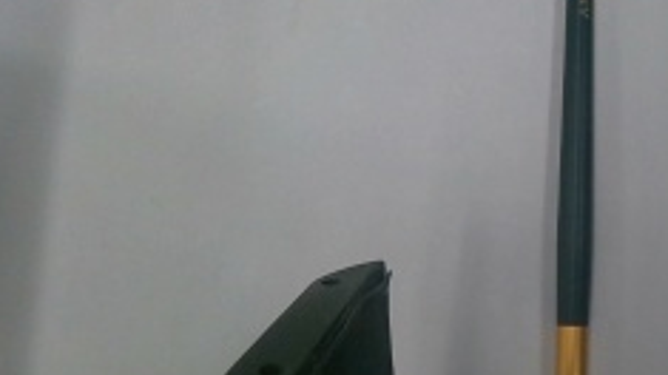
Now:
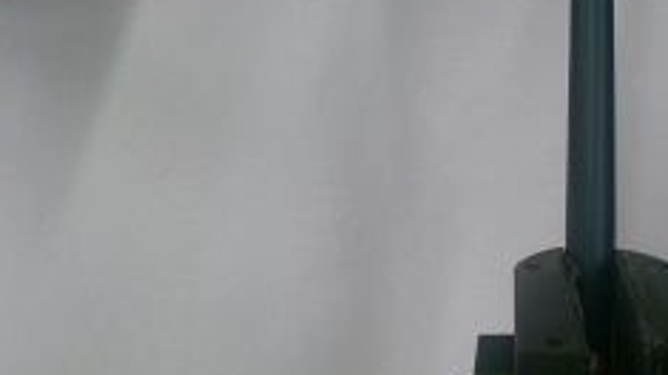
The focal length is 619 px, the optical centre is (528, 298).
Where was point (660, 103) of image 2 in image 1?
[665, 335]
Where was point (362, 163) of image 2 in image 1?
out of view
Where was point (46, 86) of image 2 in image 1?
out of view
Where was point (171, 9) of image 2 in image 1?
[80, 325]
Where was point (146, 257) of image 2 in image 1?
out of view
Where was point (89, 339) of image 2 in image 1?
out of view
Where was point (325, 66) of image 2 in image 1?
hidden
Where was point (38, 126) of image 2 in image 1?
out of view
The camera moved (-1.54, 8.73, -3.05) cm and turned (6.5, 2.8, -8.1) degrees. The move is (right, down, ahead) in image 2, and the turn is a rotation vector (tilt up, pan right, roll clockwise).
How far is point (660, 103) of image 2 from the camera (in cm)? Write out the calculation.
Same point in image 1: (665, 335)
Lens distortion: small
Without the rotation = (665, 335) rotated by (-6.5, -2.8, 8.1) degrees = (624, 422)
Parallax in y = 422 - 103 = 319 px
Pixels from centre = 422 - 298 = 124 px
Depth = (focal length · move down - pixels from centre · move ahead) / parallax = (619 · 8.73 - 124 · (-3.05)) / 319 = (5403.87 - (-378.2)) / 319 = 5782.07 / 319 = 18.1 cm
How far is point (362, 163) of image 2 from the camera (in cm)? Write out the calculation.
Same point in image 1: out of view, so can't triangulate
Estimated depth ≈ 17.1 cm
